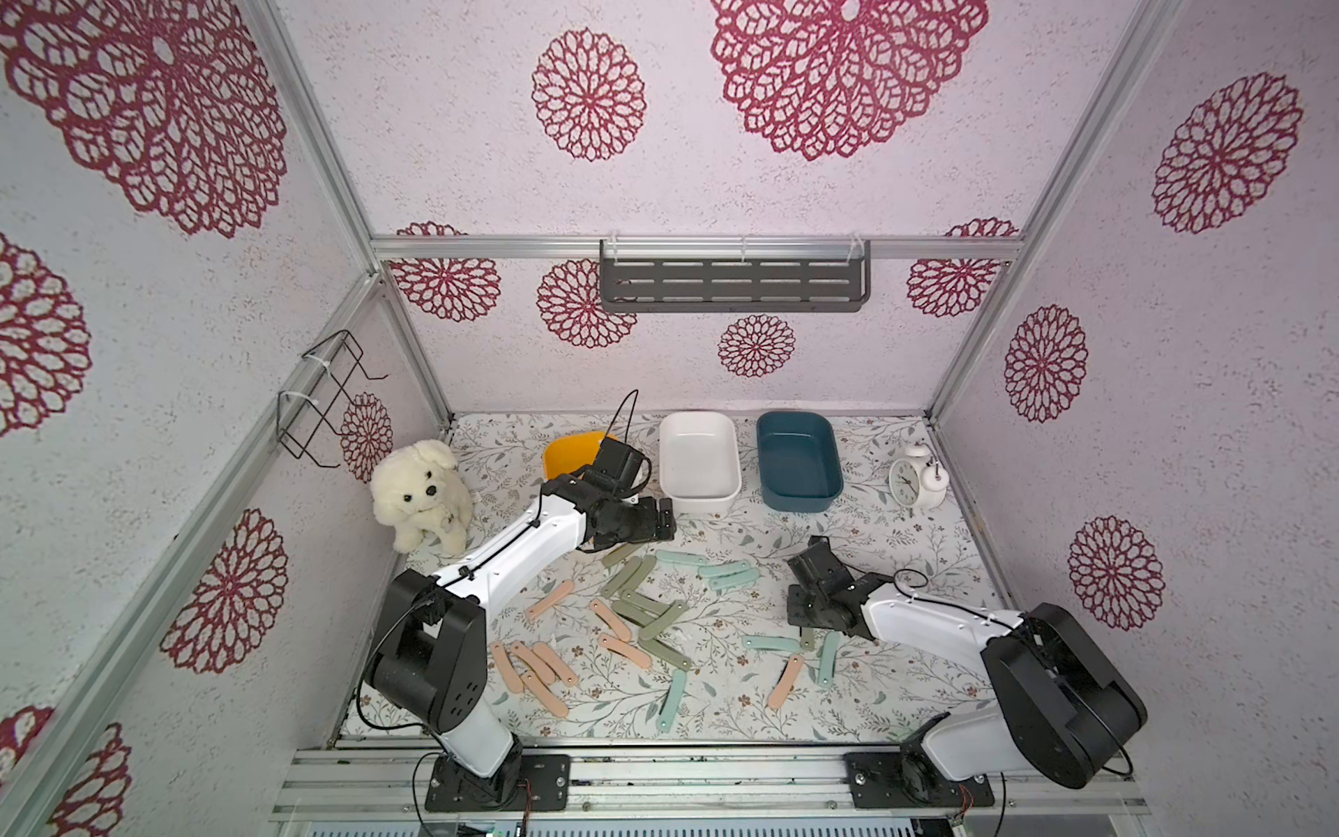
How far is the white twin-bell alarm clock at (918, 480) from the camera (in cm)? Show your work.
Endpoints: (896, 458), (939, 502)
Real size ≈ 11.7 cm
Apparent size = sqrt((939 - 896)^2 + (502 - 458)^2) = 62 px
Focal length ≈ 520 px
Depth = focal length * real size / apparent size = 520 * 11.7 / 62 = 98.1 cm
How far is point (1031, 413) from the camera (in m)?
0.973
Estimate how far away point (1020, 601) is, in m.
0.991
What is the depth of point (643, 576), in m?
0.964
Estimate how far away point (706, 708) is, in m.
0.826
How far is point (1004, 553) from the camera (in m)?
1.052
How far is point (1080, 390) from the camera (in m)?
0.859
